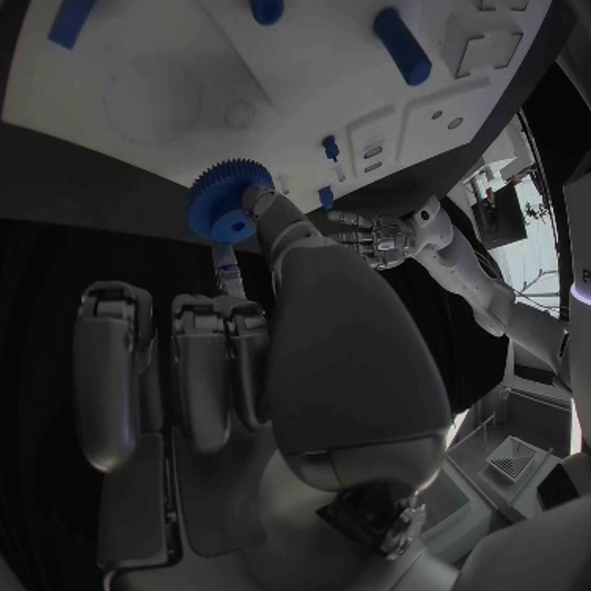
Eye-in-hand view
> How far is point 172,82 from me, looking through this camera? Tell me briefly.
I'd estimate 8 cm.
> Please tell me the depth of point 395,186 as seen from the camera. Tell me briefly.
Close to 39 cm.
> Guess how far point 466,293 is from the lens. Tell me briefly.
Maybe 42 cm.
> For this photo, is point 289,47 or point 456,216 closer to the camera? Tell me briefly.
Point 289,47 is closest.
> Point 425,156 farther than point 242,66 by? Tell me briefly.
Point 425,156 sits 18 cm further back.
